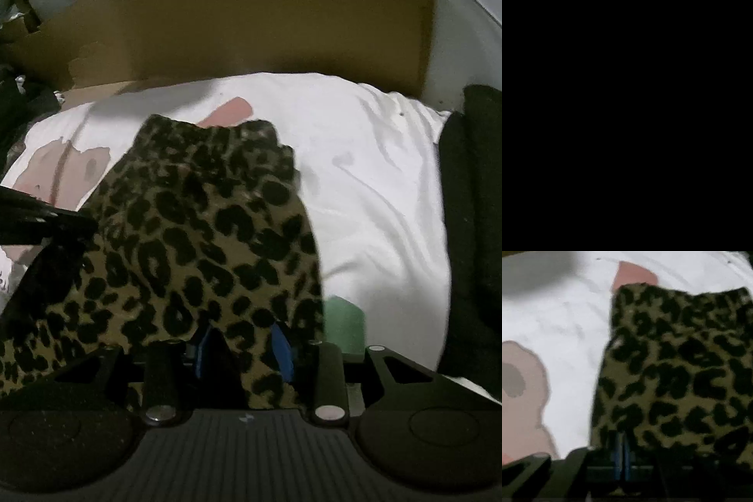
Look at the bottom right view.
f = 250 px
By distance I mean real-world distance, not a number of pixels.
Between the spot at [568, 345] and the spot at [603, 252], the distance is fifteen centimetres.
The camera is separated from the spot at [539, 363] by nineteen centimetres.
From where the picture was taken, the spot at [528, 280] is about twenty-four centimetres away.
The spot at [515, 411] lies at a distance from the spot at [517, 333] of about seven centimetres.
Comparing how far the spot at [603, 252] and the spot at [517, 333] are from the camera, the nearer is the spot at [517, 333].
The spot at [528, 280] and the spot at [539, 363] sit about eleven centimetres from each other.
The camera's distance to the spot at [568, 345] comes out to twenty centimetres.
